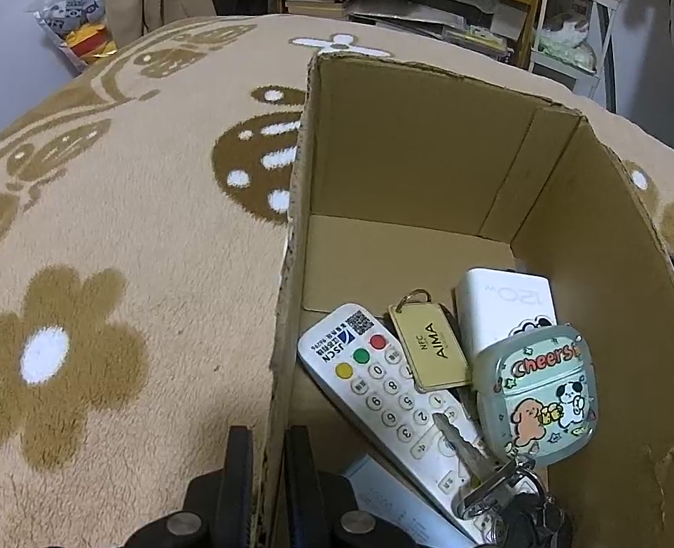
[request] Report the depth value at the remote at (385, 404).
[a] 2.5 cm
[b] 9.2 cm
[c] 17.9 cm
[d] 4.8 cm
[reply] c
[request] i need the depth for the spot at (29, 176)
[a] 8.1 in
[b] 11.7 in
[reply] b
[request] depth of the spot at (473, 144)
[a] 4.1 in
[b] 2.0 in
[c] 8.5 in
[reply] c
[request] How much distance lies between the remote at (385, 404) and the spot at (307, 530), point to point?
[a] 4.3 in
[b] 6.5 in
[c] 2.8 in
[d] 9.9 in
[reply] a
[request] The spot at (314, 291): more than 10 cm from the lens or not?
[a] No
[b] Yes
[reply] b
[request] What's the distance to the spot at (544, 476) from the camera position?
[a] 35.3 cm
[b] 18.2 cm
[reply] b
